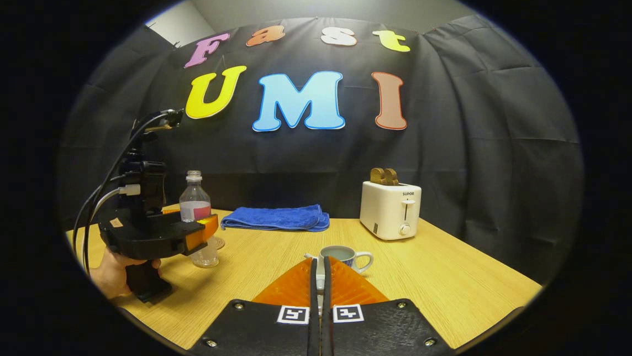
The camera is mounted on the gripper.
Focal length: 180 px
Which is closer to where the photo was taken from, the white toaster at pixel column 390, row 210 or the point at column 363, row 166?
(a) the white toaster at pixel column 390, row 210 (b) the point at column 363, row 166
a
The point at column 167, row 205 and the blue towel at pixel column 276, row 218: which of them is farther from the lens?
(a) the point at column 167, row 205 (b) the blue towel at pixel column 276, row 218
a
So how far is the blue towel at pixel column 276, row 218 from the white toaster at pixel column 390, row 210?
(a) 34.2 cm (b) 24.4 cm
a
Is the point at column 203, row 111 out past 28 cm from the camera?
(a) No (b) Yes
b
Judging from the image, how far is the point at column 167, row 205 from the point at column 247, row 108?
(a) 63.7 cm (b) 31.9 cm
a
